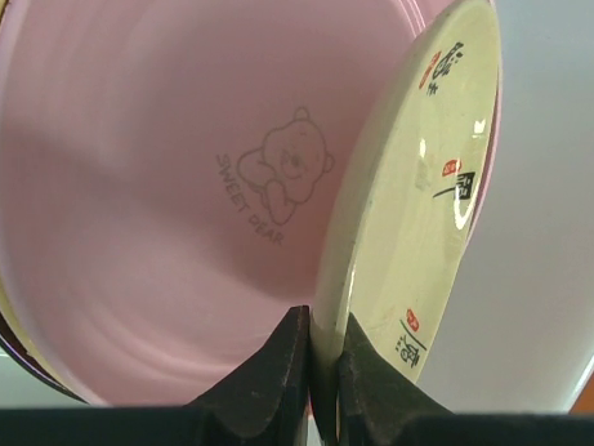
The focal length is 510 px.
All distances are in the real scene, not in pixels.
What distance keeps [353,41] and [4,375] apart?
0.183 meters

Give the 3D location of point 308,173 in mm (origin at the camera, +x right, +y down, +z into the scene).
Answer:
(5, -18, 191)

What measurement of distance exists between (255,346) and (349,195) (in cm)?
9.7

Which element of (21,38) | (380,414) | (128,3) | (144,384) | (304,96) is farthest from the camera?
(304,96)

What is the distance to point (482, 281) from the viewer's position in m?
0.297

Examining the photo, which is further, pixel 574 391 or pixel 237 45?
pixel 574 391

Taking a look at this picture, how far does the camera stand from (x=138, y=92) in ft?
0.461

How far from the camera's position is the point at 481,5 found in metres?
0.146

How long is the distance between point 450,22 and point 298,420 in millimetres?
103

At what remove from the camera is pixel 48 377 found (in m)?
0.140

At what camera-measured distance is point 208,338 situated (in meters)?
0.172

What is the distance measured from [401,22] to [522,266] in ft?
0.545

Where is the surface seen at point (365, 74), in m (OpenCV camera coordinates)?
(0.026, -0.055, 0.190)

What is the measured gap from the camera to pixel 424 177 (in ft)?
0.669

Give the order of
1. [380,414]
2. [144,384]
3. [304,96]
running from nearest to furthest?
1. [380,414]
2. [144,384]
3. [304,96]

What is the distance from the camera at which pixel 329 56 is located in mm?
179

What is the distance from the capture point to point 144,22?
5.38 inches

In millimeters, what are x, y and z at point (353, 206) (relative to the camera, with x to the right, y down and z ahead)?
(12, -3, 110)

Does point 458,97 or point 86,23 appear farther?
point 458,97

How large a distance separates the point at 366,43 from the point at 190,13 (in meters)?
0.068

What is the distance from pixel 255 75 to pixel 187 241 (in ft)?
0.187

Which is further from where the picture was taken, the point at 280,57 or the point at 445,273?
the point at 445,273

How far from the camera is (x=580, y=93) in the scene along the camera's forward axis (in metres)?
0.281
